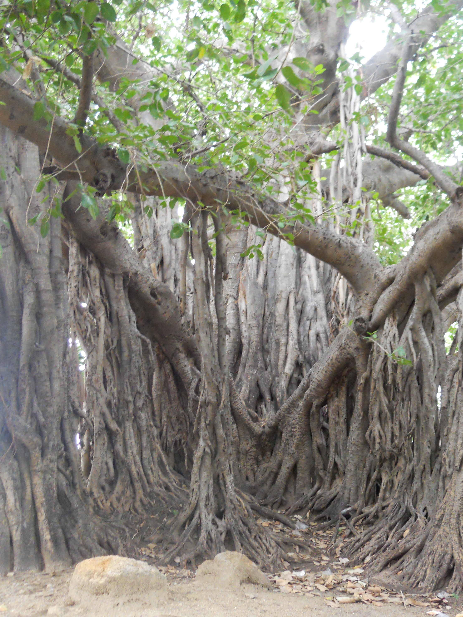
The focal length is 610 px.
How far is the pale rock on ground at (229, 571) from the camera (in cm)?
299.0
